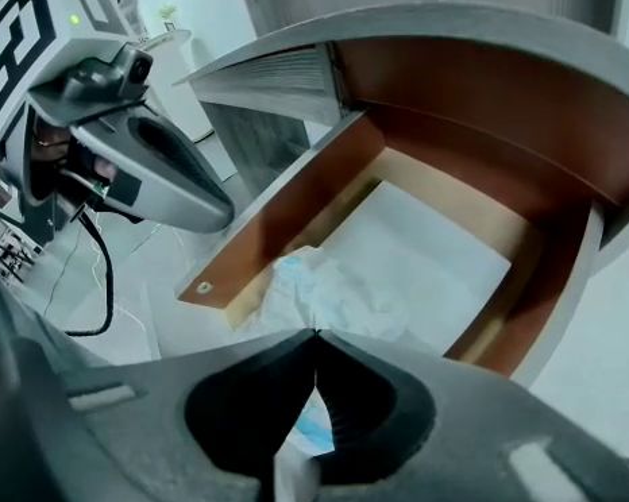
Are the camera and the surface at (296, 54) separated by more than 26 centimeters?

No

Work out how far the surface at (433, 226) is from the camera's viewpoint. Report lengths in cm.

13.5

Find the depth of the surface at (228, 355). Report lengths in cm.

7.4

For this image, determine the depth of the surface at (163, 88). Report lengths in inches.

38.8

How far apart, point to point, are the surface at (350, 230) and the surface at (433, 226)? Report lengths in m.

0.064

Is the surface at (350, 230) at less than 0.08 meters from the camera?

No

